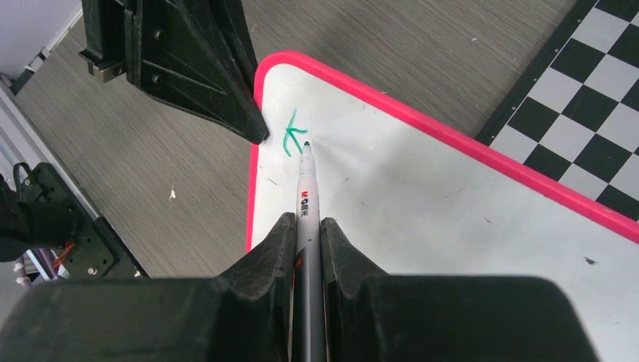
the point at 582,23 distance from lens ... 12.8in
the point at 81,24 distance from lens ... 19.6in
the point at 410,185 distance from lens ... 6.7in
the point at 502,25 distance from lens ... 14.1in
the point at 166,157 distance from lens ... 17.4in
